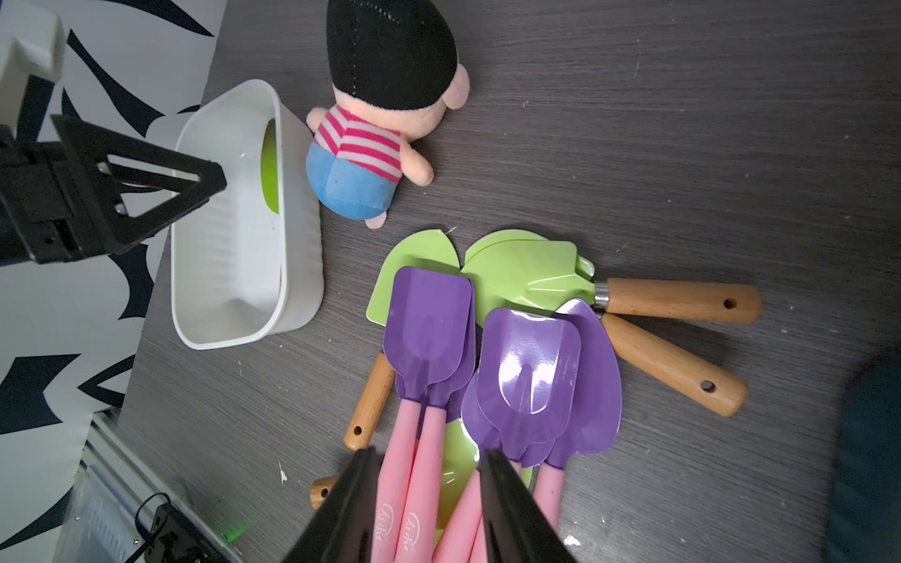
Q: If air were blown at the purple shovel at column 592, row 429 from the photo's middle outward, which way would the purple shovel be pushed, right or left?
A: Right
Q: If the image centre were the origin and the x-axis pointed left, would the purple shovel's x value be positive or negative?
A: Negative
